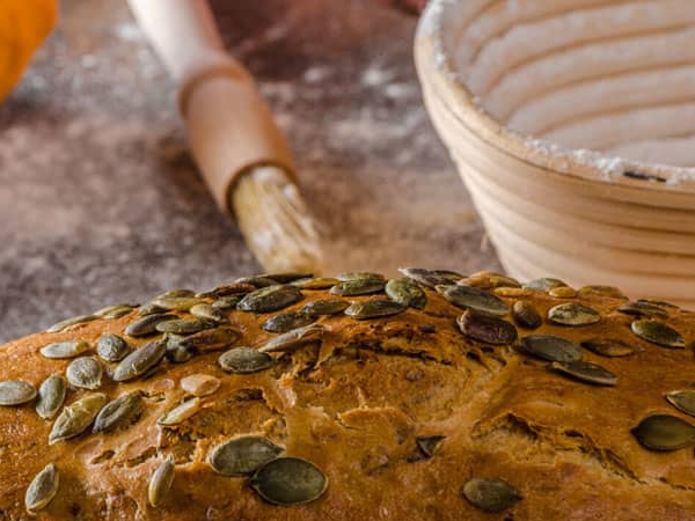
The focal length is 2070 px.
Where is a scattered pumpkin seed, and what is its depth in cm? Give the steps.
Position in the image: (289, 482)
Edge pixels: (251, 482), (326, 482)
Span in pixels = 326 − 251 = 75 px
True span ≈ 1.4 cm
Depth = focal length × true span / span in pixels = 2070 × 1.4 / 75 = 38.6 cm
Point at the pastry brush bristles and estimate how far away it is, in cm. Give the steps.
Position in the image: (276, 220)
Edge pixels: (247, 170), (308, 271)
Span in pixels = √((308 − 247)² + (271 − 170)²) = 118 px
True span ≈ 3.7 cm
Depth = focal length × true span / span in pixels = 2070 × 3.7 / 118 = 64.9 cm
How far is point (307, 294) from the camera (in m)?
0.435
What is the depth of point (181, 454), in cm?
40.4
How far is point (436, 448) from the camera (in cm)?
39.9
